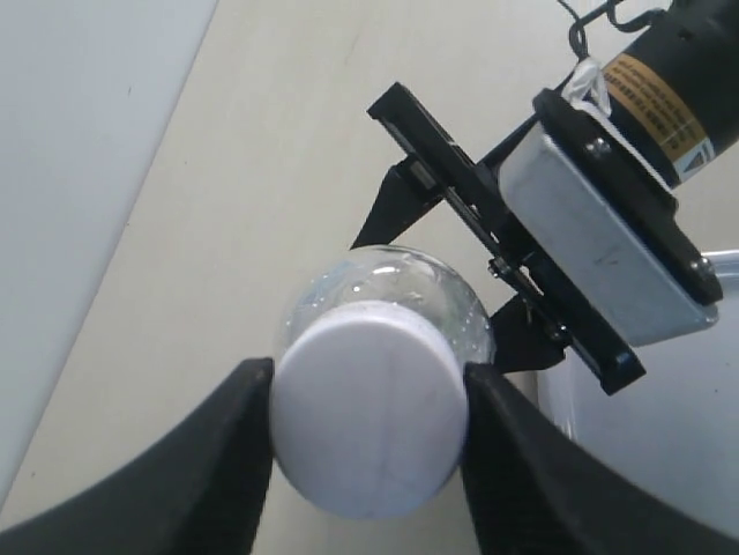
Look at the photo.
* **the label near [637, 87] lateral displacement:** right by 98 millimetres
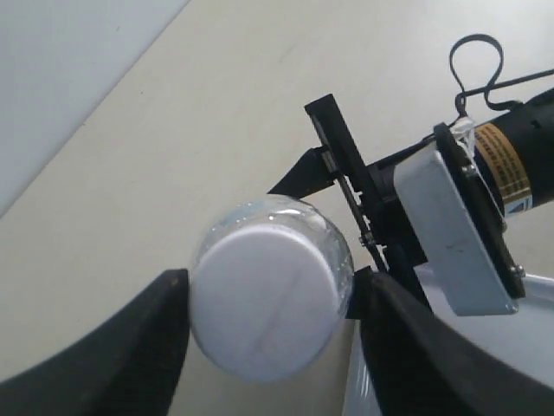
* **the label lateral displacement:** right by 114 millimetres
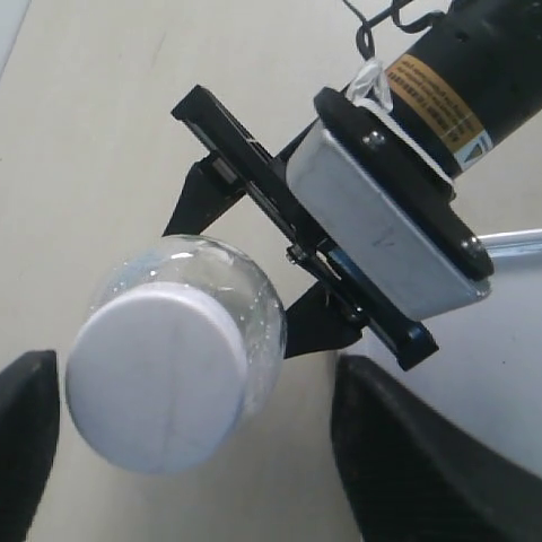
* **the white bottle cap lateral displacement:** left by 9 millimetres
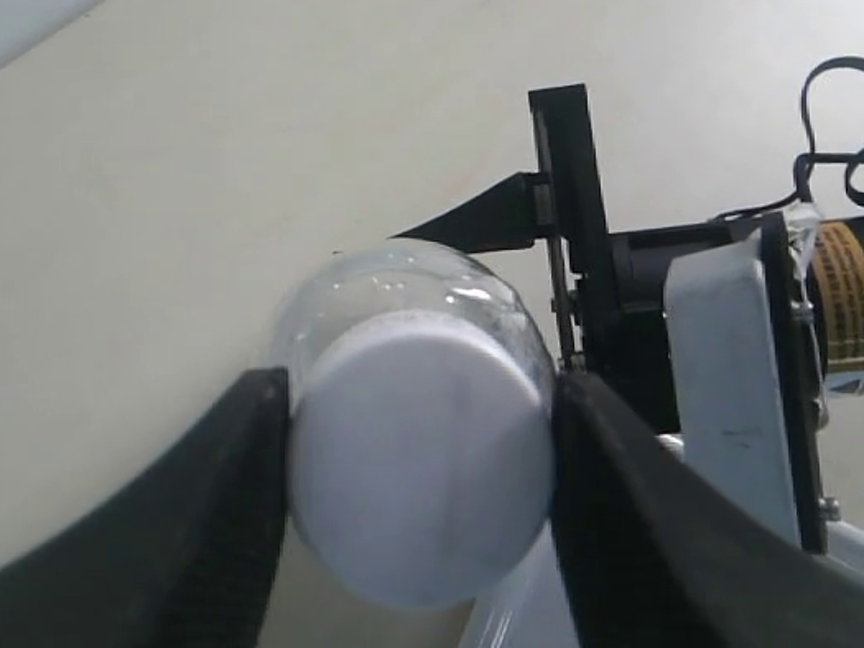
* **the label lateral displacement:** right by 122 millimetres
